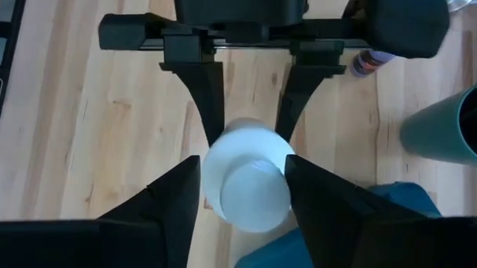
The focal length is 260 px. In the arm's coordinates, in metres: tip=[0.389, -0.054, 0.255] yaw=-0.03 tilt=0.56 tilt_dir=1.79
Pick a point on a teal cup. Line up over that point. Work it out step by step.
Teal cup: at (439, 130)
Going straight down, the gripper lands at: (249, 169)
Gap right in the image ~ 0.183 m
Gap up in the image ~ 0.043 m
Image right, in the arm's axes = (cos(yaw), sin(yaw)) = (cos(-0.03), sin(-0.03)) = (1.000, -0.030)
Image up, in the arm's axes = (-sin(yaw), cos(yaw)) = (0.030, 1.000)
Move = gap right * image right + gap up * image up = 0.183 * (1.000, -0.030) + 0.043 * (0.030, 1.000) = (0.184, 0.038) m
Target = tip + move = (0.389, -0.054) + (0.184, 0.038) = (0.573, -0.016) m
Distance to move = sqrt(0.184**2 + 0.038**2) = 0.188 m
Already lined up (within 0.02 m)? 0.188 >= 0.02, so no
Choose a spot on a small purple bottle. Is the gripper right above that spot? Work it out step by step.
Small purple bottle: at (369, 60)
Going straight down, the gripper lands at: (249, 169)
Gap right in the image ~ 0.138 m
Gap up in the image ~ 0.137 m
Image right, in the arm's axes = (cos(yaw), sin(yaw)) = (cos(-0.03), sin(-0.03)) = (1.000, -0.030)
Image up, in the arm's axes = (-sin(yaw), cos(yaw)) = (0.030, 1.000)
Move = gap right * image right + gap up * image up = 0.138 * (1.000, -0.030) + 0.137 * (0.030, 1.000) = (0.142, 0.133) m
Target = tip + move = (0.389, -0.054) + (0.142, 0.133) = (0.531, 0.079) m
Distance to move = sqrt(0.142**2 + 0.133**2) = 0.195 m
Lined up (within 0.02 m)? 0.195 >= 0.02, so no
